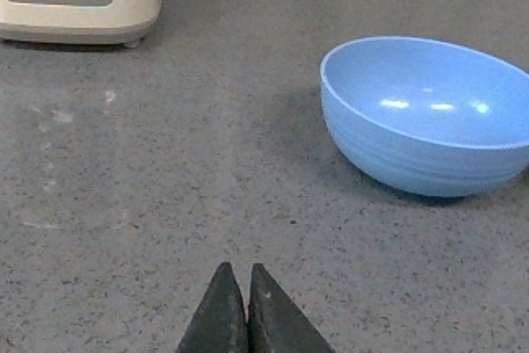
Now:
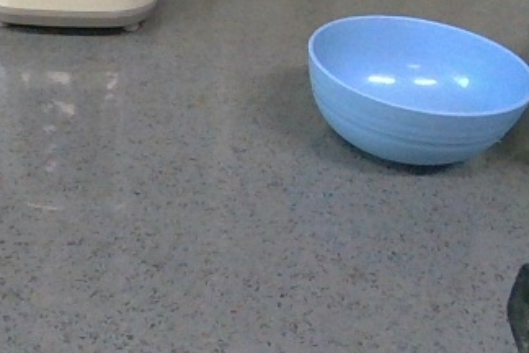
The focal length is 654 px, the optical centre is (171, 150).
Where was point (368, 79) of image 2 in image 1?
[380, 103]
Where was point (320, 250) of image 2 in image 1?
[330, 291]
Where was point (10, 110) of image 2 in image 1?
[5, 133]
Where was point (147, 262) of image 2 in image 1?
[146, 304]
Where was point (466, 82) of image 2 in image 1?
[484, 108]
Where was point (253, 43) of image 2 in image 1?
[258, 61]
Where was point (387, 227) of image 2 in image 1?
[400, 265]
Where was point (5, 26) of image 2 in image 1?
[1, 42]
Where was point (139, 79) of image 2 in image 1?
[139, 99]
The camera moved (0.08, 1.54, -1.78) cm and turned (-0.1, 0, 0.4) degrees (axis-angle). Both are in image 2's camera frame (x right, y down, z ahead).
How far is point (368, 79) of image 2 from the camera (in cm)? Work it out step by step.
Same point in image 1: (380, 103)
Lens distortion: small
With the camera's turn undone = (380, 103) rotated by (0.1, 0, -0.4) degrees = (380, 100)
Parallax in y = 100 - 79 = 21 px
Pixels from centre = 100 - 150 = -50 px
Depth = (focal length * move down - pixels from centre * move ahead) / parallax = (654 * 1.54 - (-50) * (-1.78)) / 21 = (1007.16 - 89) / 21 = 918.16 / 21 = 43.7 cm
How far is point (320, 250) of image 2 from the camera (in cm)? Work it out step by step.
Same point in image 1: (330, 291)
Lens distortion: small
With the camera's turn undone = (330, 291) rotated by (0.1, 0, -0.4) degrees = (331, 289)
Parallax in y = 289 - 250 = 39 px
Pixels from centre = 289 - 150 = 139 px
Depth = (focal length * move down - pixels from centre * move ahead) / parallax = (654 * 1.54 - 139 * (-1.78)) / 39 = (1007.16 - (-247.42)) / 39 = 1254.58 / 39 = 32.2 cm
